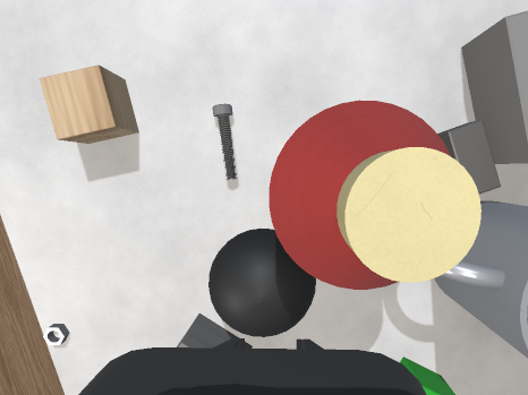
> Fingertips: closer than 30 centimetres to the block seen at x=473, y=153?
yes
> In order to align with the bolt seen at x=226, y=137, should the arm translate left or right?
left
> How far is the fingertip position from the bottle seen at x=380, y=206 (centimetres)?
8.9 centimetres
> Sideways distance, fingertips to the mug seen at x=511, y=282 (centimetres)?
10.7 centimetres to the right
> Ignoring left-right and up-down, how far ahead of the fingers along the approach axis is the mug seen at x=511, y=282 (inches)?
1.0 inches
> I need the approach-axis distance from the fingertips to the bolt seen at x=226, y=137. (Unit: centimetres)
10.4 centimetres
